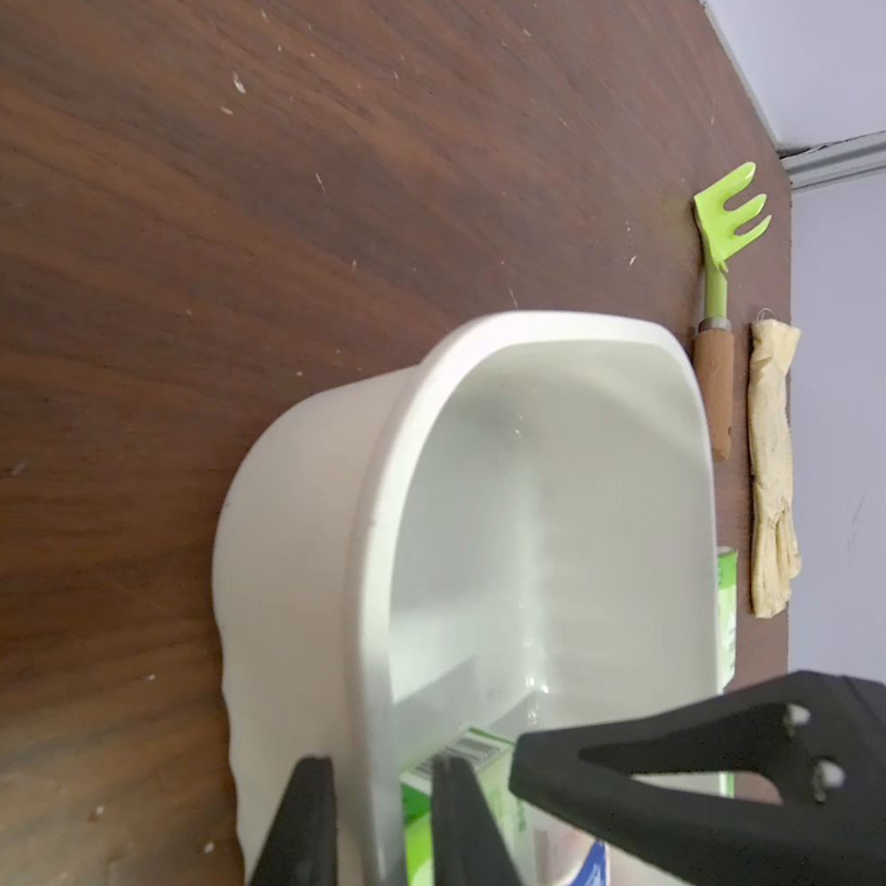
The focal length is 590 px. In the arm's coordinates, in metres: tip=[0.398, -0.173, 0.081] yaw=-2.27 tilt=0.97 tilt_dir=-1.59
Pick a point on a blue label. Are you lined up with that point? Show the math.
Blue label: at (582, 885)
Going straight down, the gripper lands at: (293, 717)
Offset right in the image ~ 0.125 m
Offset up in the image ~ -0.086 m
Image right, in the arm's axes = (cos(yaw), sin(yaw)) = (cos(-2.27), sin(-2.27)) = (-0.644, -0.765)
Image up, in the arm's axes = (-sin(yaw), cos(yaw)) = (0.765, -0.644)
Move = offset right * image right + offset up * image up = 0.125 * (-0.644, -0.765) + (-0.086) * (0.765, -0.644) = (-0.146, -0.040) m
Goal = tip + move = (0.398, -0.173) + (-0.146, -0.040) = (0.252, -0.213) m
Length of the move = sqrt((-0.146)**2 + (-0.040)**2) = 0.151 m
Lined up (within 0.02 m)? 0.151 >= 0.02, so no
